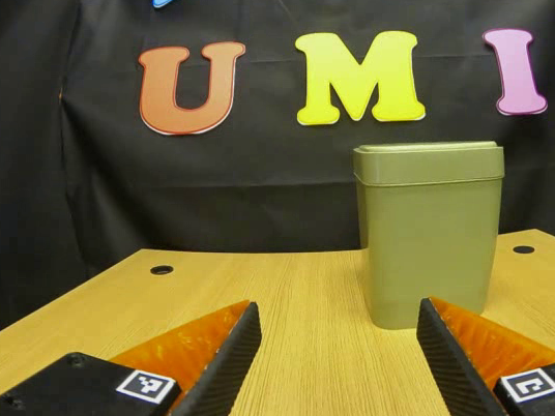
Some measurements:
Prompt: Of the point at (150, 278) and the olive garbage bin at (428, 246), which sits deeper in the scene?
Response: The point at (150, 278).

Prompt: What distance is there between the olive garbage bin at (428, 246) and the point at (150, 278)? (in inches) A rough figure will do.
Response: About 21 in.

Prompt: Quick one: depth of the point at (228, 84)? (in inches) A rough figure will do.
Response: About 31 in.

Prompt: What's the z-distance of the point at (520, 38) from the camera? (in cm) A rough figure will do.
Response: About 63 cm.

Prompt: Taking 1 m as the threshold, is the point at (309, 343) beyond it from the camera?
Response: No.

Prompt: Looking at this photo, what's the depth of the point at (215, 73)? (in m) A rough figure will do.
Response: About 0.79 m.

